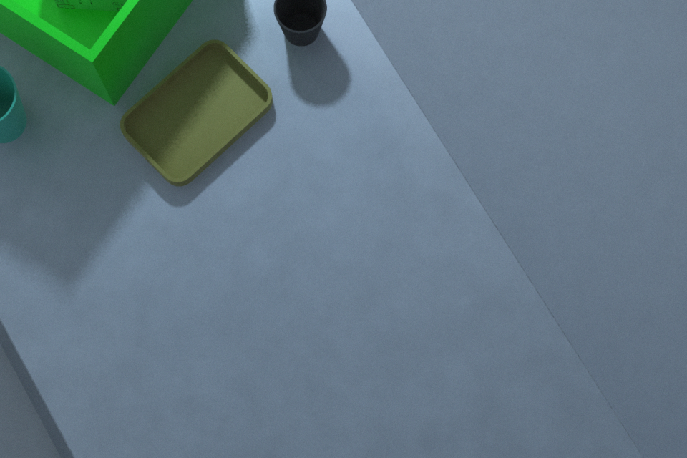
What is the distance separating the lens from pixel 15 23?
166.9 centimetres

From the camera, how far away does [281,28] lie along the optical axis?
1.733 metres

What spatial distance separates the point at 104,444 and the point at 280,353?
0.856 feet

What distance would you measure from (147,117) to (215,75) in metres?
0.112

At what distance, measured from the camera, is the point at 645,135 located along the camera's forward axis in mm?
2752

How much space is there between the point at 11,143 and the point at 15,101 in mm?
120

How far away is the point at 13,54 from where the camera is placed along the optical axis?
177.7cm

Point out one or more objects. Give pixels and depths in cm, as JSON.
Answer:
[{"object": "tray", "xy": [196, 112], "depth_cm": 175.7}]

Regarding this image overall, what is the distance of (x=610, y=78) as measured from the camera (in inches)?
109.53

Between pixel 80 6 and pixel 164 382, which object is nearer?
pixel 164 382

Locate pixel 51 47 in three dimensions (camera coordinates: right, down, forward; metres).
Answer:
(-0.388, -0.242, 1.663)

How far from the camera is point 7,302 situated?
5.557 feet

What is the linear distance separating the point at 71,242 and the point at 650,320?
4.603 feet

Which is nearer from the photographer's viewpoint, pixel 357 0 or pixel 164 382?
pixel 164 382

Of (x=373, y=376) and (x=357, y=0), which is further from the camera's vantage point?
(x=357, y=0)

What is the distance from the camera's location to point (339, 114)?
5.781 ft

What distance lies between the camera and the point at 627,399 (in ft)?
8.579

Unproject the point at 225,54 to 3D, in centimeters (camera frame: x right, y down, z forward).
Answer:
(-16.8, -24.8, 177.8)
